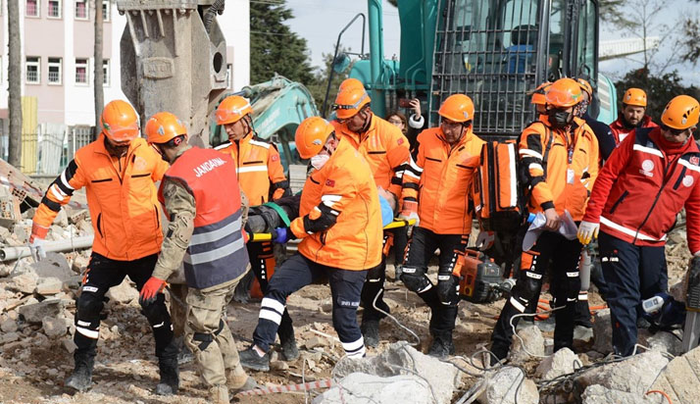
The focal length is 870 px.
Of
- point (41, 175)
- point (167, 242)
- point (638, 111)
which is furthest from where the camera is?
point (41, 175)

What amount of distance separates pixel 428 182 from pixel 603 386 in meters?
2.35

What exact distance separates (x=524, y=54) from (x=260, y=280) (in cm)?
401

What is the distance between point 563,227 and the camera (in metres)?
6.25

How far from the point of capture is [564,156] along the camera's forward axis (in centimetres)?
632

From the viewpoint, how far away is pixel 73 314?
733cm

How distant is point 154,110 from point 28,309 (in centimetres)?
197

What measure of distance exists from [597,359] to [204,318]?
3085mm

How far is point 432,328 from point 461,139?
4.91 ft

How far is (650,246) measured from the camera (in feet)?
19.3

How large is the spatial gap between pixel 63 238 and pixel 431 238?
18.4 feet

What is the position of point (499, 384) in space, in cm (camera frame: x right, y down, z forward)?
(86, 106, 504)

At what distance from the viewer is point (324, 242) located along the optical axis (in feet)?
18.5

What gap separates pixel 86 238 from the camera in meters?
10.1

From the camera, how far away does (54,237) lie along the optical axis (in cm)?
1066

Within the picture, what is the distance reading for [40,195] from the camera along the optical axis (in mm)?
13031

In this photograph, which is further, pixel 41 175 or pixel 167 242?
pixel 41 175

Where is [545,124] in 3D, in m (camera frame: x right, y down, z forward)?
(1.42, -0.57, 6.33)

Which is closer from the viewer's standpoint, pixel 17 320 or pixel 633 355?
pixel 633 355

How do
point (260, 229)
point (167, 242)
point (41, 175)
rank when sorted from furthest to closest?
point (41, 175) > point (260, 229) > point (167, 242)

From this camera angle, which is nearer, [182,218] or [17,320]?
[182,218]

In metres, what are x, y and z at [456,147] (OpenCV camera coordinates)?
(0.81, -0.41, 6.61)

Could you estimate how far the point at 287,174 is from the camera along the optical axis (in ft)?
38.9
